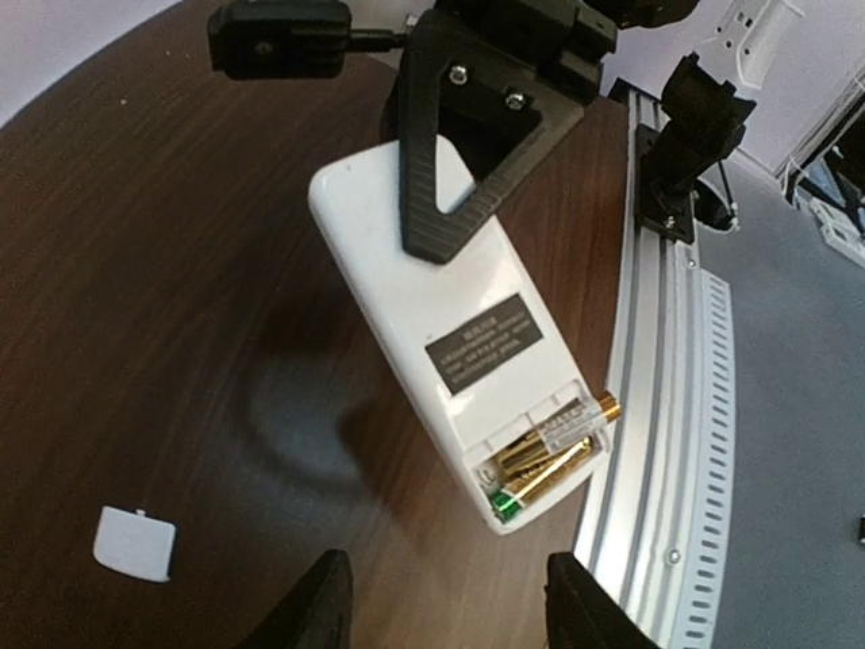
Give me the position of the black rectangular label, taking the gripper's closed fingertip point as the reference, in centimetres along the camera axes (x right, y down, z forward).
1.7, -5.5, 4.7

